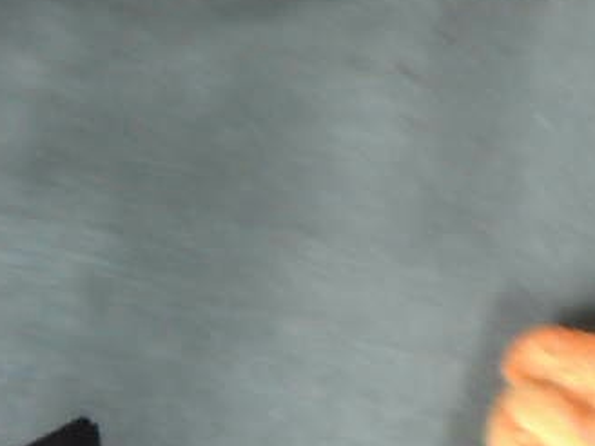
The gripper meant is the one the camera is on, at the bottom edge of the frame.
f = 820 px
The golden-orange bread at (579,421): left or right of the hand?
right
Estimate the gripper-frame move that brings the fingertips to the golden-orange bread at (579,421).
5.7 cm right, 7.4 cm down and 11.8 cm forward
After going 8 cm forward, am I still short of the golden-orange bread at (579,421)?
Yes
